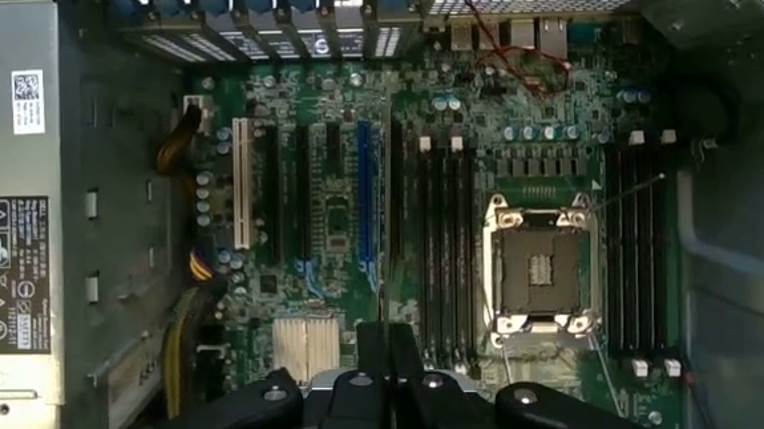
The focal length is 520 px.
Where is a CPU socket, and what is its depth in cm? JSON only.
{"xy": [540, 251], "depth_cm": 35.0}
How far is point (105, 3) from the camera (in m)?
0.244
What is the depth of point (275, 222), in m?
0.346
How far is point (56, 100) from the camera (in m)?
0.211
